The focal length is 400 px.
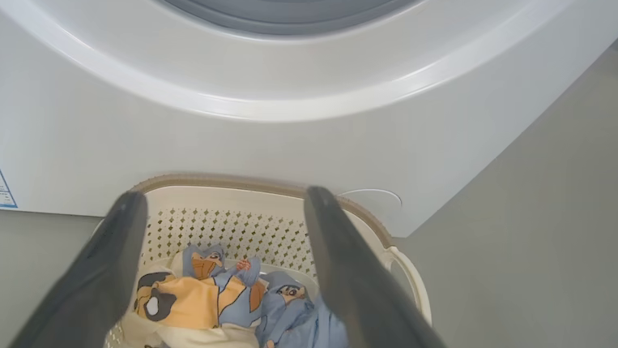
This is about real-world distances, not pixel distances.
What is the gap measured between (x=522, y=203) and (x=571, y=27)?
462 mm

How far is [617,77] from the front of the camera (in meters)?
1.156

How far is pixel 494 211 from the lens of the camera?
2.293ft

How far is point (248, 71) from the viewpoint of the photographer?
32.1 centimetres

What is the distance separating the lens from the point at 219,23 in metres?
0.277

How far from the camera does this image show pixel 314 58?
1.059ft

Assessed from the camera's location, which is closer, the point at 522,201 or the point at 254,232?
the point at 254,232

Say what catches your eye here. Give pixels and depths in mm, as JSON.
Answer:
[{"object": "clothes", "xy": [236, 326], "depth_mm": 377}]

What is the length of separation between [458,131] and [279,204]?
189 mm

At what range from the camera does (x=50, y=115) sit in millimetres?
299

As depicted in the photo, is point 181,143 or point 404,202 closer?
point 181,143

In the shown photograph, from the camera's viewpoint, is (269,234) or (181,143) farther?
(269,234)

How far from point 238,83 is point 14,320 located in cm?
32.4

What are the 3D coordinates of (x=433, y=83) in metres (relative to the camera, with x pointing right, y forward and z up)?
(0.101, 0.349, 0.076)

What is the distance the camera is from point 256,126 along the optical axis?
357mm

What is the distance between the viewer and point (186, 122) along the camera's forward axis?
335mm

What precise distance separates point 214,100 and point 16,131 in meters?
0.174

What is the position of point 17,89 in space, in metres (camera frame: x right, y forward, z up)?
(-0.224, 0.271, 0.063)
